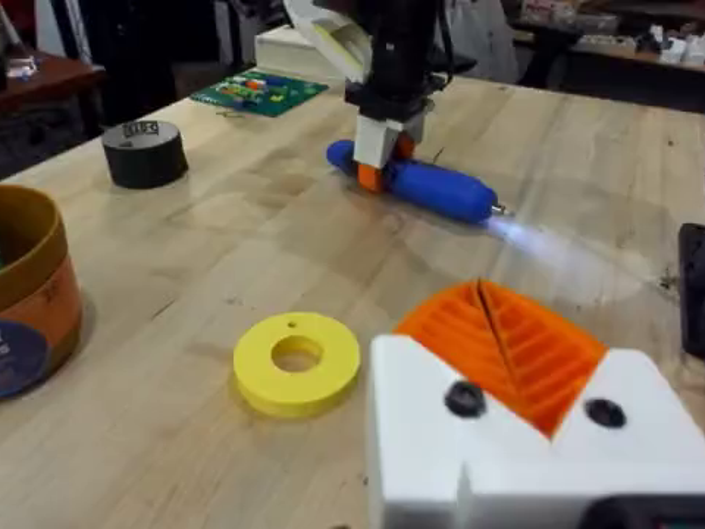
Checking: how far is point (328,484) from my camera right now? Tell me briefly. 31.1 cm or so.
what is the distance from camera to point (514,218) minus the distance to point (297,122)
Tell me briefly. I'd say -21.3 cm.
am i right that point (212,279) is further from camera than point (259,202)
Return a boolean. false
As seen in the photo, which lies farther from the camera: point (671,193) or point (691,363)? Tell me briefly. It would be point (671,193).
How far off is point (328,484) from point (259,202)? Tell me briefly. Close to 34.7 cm.
